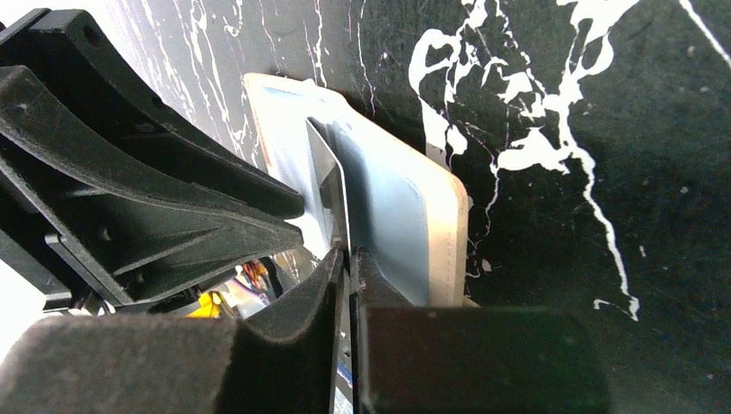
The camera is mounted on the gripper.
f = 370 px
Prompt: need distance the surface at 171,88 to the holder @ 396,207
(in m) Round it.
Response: Approximately 0.35 m.

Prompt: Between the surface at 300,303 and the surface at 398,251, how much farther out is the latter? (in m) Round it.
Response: 0.04 m more distance.

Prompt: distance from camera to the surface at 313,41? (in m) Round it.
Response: Roughly 0.15 m from the viewpoint.

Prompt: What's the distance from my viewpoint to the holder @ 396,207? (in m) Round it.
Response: Close to 0.12 m.

